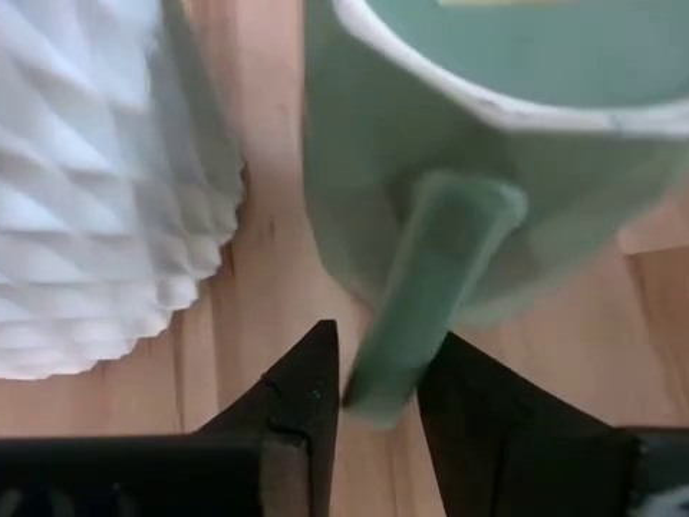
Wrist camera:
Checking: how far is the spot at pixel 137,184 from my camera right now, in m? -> Roughly 0.087 m
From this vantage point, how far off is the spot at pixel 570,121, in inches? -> Roughly 2.1 in
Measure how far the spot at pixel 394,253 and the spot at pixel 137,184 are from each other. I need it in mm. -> Roughly 50 mm
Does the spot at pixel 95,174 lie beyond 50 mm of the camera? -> Yes
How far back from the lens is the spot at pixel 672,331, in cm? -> Roughly 14.3 cm
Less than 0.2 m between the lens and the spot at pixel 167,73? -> Yes
